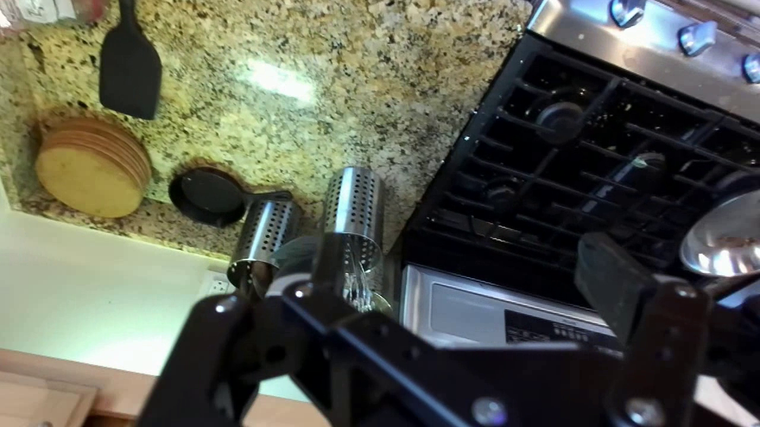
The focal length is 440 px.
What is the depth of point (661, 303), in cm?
11.3
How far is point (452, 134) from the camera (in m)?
0.81
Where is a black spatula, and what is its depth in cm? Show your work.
Pixel: (130, 61)
Edge pixels: (101, 57), (160, 60)
Span in pixels = sqrt((160 - 101)^2 + (60 - 57)^2) = 59 px
True span: about 9.7 cm
Depth = focal length * true span / span in pixels = 440 * 9.7 / 59 = 72.3 cm
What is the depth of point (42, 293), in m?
0.78
